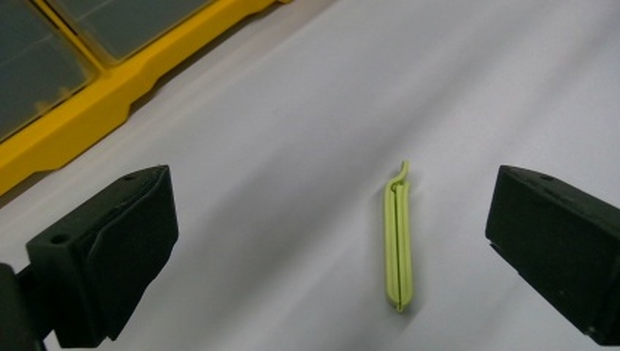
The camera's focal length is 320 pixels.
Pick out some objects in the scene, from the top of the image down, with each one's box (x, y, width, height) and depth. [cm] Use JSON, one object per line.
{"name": "yellow organizer case", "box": [0, 0, 290, 195], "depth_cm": 17.4}
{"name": "green plastic clip", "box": [385, 161, 29, 152], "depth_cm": 12.9}

